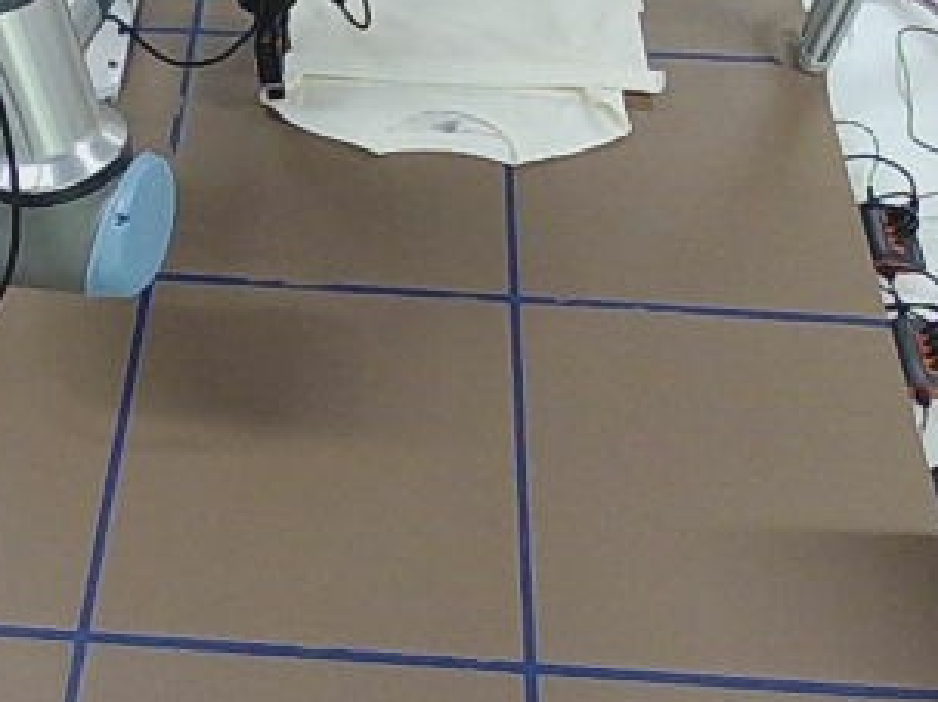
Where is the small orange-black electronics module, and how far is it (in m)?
(890, 230), 1.384 m
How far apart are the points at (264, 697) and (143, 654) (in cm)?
11.4
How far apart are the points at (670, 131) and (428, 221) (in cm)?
33.6
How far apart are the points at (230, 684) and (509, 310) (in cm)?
49.2
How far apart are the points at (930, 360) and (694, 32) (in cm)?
50.6
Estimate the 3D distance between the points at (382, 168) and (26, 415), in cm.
50.1
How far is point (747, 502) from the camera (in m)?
1.102
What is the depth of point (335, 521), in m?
1.089
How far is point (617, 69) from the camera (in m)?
1.442
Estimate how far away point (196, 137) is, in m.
1.373
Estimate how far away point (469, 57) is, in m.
1.449
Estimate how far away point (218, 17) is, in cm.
150.2
